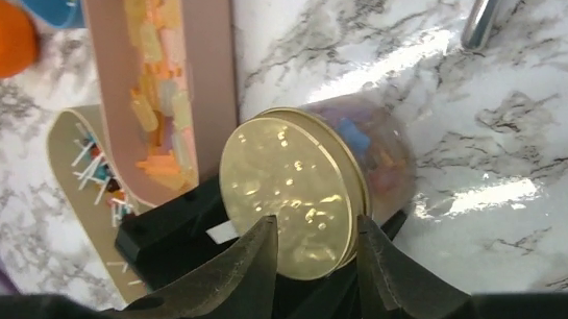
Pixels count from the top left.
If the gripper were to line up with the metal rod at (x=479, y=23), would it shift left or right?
Right
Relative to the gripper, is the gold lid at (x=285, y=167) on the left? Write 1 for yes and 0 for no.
1
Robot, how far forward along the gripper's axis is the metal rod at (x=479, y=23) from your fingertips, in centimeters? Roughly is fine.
8 centimetres
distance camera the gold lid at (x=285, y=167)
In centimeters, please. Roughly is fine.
18 centimetres
